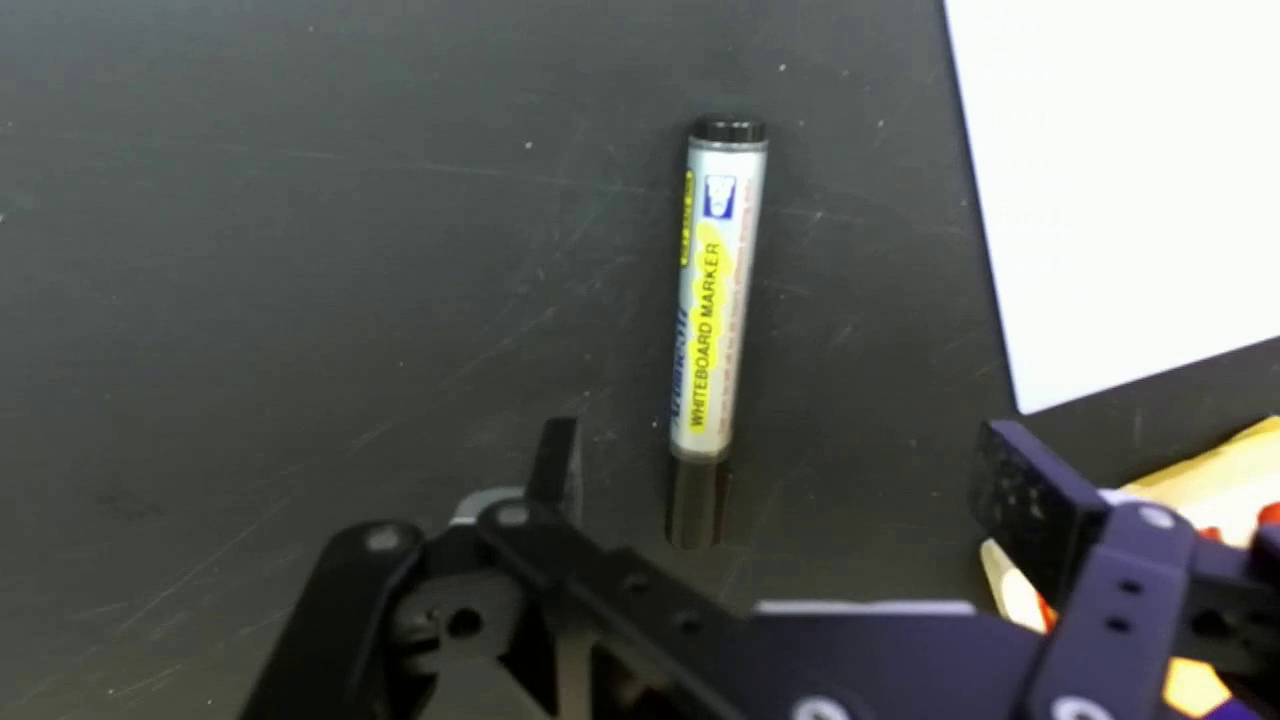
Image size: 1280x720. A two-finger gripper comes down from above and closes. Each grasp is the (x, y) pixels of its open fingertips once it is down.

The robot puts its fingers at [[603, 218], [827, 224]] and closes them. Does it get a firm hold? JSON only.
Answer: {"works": true}

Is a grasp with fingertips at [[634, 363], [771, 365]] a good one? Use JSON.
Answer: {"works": true}

